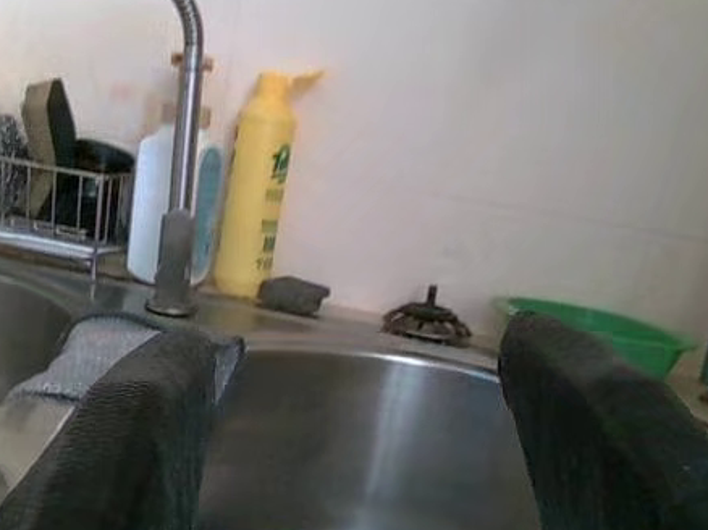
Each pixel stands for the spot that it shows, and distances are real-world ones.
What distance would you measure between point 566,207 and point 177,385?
0.549 m

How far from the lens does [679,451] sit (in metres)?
0.064

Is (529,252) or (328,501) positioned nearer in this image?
(328,501)

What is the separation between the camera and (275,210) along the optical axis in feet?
1.849

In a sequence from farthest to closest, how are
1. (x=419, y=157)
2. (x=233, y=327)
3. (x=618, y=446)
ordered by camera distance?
1. (x=419, y=157)
2. (x=233, y=327)
3. (x=618, y=446)

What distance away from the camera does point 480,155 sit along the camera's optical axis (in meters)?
0.579

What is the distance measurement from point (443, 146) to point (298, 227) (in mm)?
144

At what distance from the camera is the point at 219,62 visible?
0.572 meters

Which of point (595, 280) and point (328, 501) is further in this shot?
point (595, 280)

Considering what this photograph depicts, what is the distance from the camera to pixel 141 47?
569mm

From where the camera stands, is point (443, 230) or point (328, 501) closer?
point (328, 501)

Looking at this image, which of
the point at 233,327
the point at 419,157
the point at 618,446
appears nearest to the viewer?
the point at 618,446

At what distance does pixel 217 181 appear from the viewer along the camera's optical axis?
55.8cm

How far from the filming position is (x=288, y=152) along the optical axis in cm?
56.1

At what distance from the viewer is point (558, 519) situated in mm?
82

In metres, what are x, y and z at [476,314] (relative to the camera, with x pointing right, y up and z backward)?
(0.108, -0.044, -0.596)

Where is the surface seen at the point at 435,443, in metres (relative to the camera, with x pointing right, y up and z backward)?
(0.061, -0.133, -0.492)

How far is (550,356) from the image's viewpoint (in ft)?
0.287

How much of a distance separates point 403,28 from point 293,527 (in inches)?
16.17

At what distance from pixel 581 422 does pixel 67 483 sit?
0.055 metres

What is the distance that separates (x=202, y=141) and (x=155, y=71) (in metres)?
0.092

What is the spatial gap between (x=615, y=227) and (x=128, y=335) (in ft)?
1.352

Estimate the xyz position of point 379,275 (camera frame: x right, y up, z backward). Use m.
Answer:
(0.022, -0.009, -0.596)
